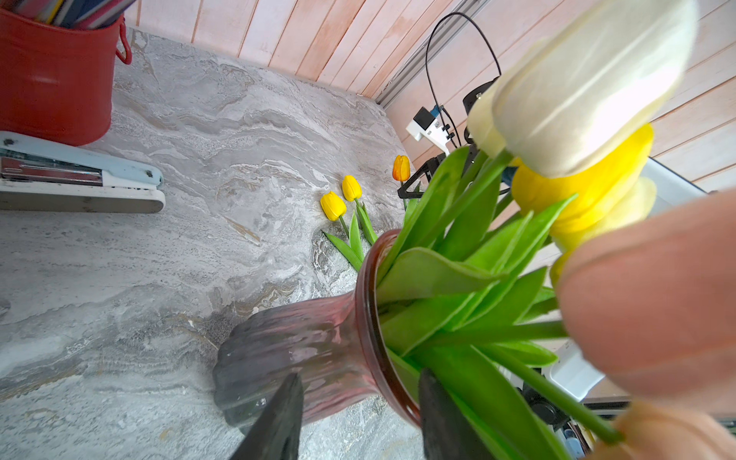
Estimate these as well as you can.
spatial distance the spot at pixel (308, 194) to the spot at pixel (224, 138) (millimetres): 136
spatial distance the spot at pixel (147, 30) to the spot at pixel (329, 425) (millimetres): 527
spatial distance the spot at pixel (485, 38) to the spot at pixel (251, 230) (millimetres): 686
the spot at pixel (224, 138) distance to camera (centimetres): 35.0
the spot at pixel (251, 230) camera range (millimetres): 324
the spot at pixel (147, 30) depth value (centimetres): 34.6
